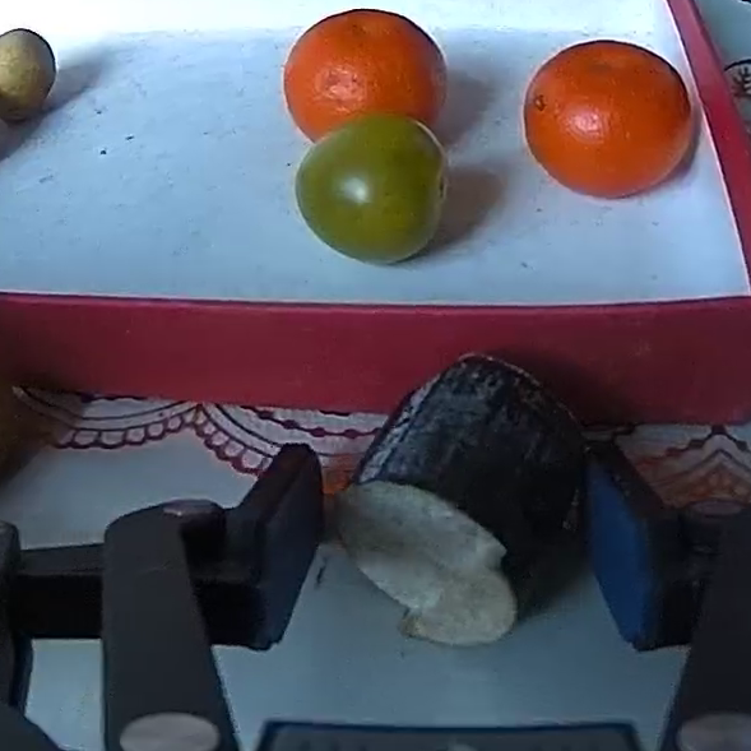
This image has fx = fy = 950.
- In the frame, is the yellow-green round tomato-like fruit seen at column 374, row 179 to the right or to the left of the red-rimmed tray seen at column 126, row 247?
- Right
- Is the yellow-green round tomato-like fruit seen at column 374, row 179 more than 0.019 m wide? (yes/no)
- Yes
